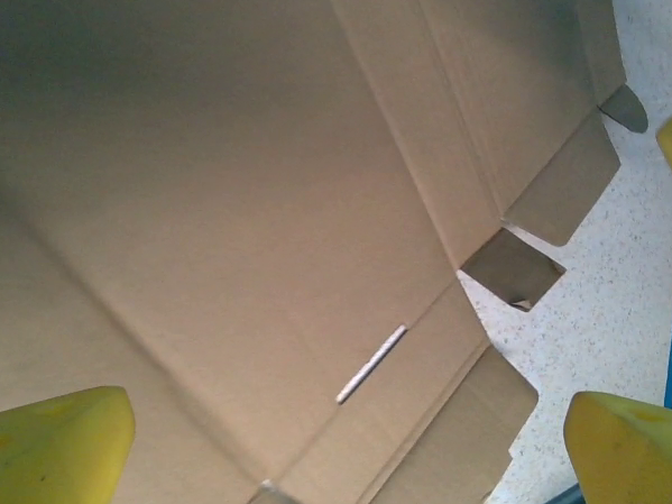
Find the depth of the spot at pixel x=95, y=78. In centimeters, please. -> 15 centimeters.
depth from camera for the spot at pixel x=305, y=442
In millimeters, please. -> It's about 220 millimeters away.
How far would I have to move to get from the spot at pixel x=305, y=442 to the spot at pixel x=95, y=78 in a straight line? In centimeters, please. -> It's about 18 centimeters.
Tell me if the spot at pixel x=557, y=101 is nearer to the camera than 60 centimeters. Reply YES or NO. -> YES
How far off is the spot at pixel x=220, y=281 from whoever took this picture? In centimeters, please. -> About 19 centimeters.
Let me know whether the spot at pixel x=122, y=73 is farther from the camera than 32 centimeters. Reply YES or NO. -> NO
